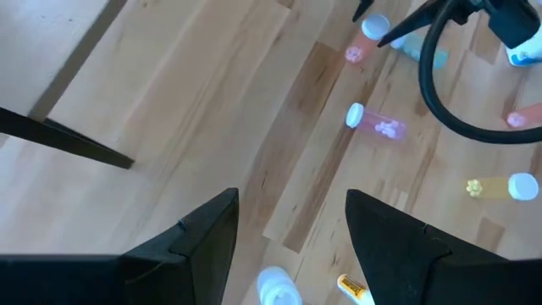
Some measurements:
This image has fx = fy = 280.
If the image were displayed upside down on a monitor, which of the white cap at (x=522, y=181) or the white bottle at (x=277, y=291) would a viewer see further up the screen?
the white bottle

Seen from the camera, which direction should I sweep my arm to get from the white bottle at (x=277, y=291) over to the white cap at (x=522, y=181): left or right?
right

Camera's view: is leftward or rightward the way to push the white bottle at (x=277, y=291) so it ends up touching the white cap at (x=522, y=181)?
rightward

